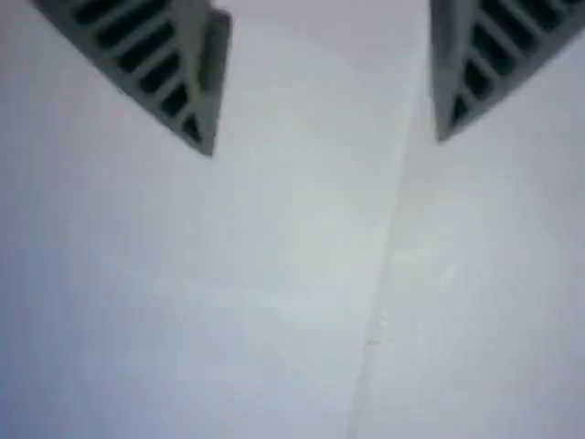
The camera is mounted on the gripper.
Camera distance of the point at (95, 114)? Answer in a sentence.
The camera is separated from the point at (95, 114) by 17.6cm.
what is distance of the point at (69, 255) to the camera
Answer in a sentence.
The distance from the camera to the point at (69, 255) comes out to 16.3cm.
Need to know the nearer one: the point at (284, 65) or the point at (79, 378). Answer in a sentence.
Comparing how far the point at (284, 65) and the point at (79, 378) are from the camera, the nearer is the point at (79, 378).
